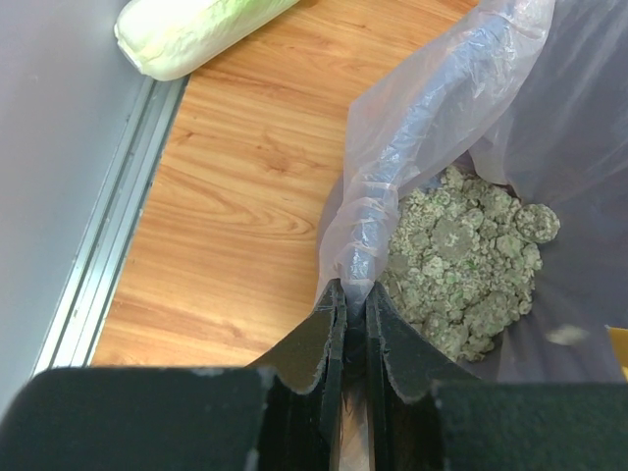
camera range to the pale green vegetable at (192,34): 15.5 inches
viewer distance to the spot at (522,187): 13.7 inches
the spot at (412,263) depth (from camera): 14.8 inches
the spot at (28,82) range from camera: 12.5 inches
the spot at (412,366) depth (from camera): 3.0 inches
depth at the spot at (451,328): 14.2 inches
range to the spot at (264,221): 16.8 inches
the spot at (151,235) range from camera: 16.4 inches
